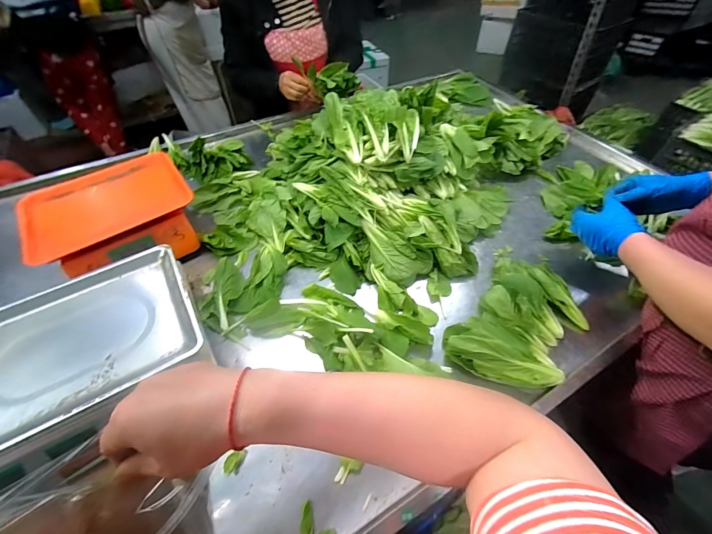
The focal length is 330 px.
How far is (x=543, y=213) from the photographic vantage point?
0.812 m

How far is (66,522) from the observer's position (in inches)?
8.67

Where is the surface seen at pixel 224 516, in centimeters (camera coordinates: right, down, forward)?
(-17.6, 33.3, 43.8)

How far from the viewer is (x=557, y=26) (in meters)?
1.724

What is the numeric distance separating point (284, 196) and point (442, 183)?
0.383 m

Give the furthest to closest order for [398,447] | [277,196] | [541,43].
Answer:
[541,43] → [277,196] → [398,447]

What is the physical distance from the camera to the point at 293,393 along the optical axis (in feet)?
0.721

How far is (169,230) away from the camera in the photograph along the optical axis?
68.7 centimetres

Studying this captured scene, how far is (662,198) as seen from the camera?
630 mm

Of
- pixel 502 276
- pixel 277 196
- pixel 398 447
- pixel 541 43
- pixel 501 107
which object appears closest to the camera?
pixel 398 447

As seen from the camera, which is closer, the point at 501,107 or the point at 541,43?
the point at 501,107

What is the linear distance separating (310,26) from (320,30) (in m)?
0.031

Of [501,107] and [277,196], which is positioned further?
[501,107]

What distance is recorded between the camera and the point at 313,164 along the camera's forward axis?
768mm

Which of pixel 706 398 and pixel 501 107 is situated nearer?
pixel 706 398

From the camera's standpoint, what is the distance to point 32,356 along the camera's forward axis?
1.541 ft

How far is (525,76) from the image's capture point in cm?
190.6

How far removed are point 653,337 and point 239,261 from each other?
30.61 inches

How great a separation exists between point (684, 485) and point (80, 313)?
1763 mm

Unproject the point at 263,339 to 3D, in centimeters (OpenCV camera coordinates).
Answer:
(-17.1, 13.5, 60.6)

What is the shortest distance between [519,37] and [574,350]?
1916mm

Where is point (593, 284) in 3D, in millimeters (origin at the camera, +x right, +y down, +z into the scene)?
(499, 36, 689)

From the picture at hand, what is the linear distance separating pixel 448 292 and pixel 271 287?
13.99 inches
